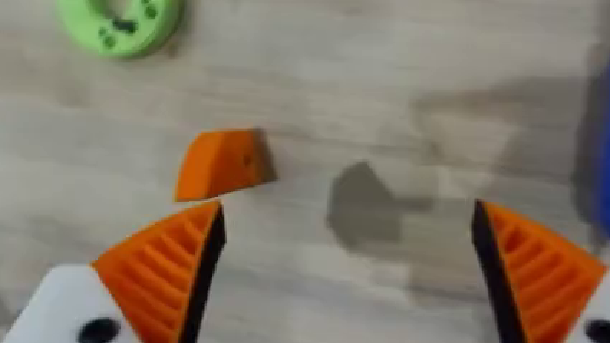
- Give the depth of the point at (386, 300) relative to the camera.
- The camera is 36.3 centimeters from the point at (386, 300).
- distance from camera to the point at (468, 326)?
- Estimated at 34.9 centimeters.
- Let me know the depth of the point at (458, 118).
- It's roughly 34.1 centimeters from the lens.
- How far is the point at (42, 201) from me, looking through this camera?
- Roughly 43.3 centimeters from the viewpoint.
